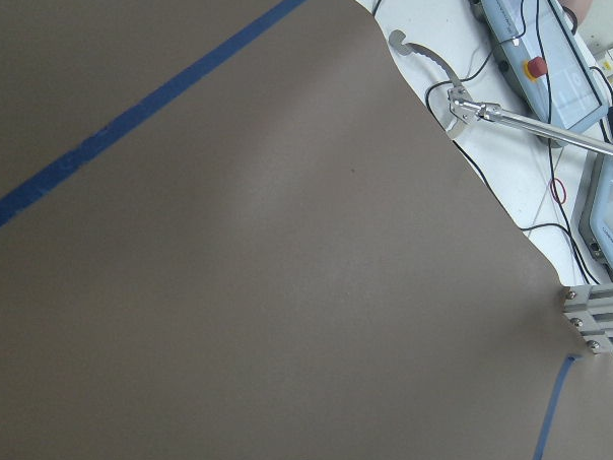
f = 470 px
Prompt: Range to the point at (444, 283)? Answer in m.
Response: The depth is 0.373m.

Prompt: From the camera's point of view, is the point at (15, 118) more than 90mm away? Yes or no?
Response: Yes.

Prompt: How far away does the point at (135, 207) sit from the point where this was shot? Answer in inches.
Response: Its depth is about 9.9in.

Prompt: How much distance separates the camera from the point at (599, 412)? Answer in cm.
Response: Its depth is about 45.3cm.

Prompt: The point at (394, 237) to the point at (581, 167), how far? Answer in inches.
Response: I'd say 23.3in.

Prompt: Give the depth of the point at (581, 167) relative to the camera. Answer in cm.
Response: Close to 78.7cm.

